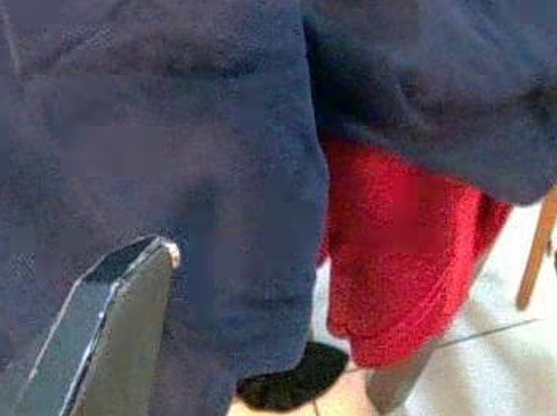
Of the red garment at column 404, row 249 and the surface at column 104, row 412, the one with the larger depth is the red garment at column 404, row 249.
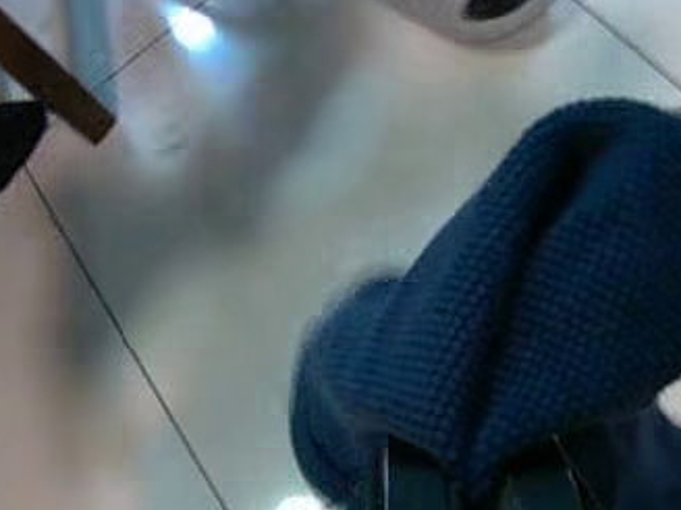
Of the surface at column 165, row 382 and the navy garment at column 596, row 293, the one with the larger depth is the surface at column 165, row 382.
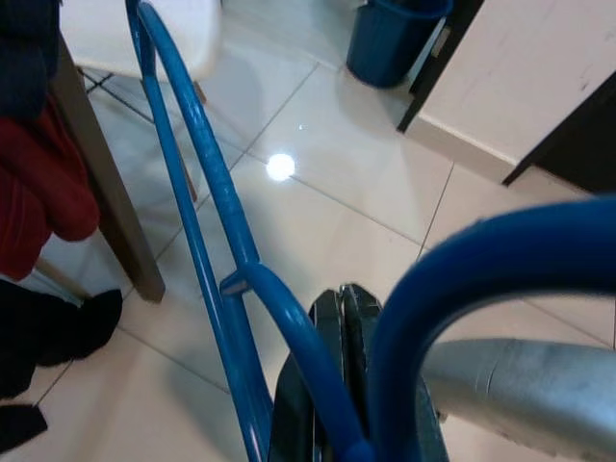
Of the surface at column 497, row 191 and the surface at column 111, row 212, the one with the larger depth is the surface at column 497, row 191.
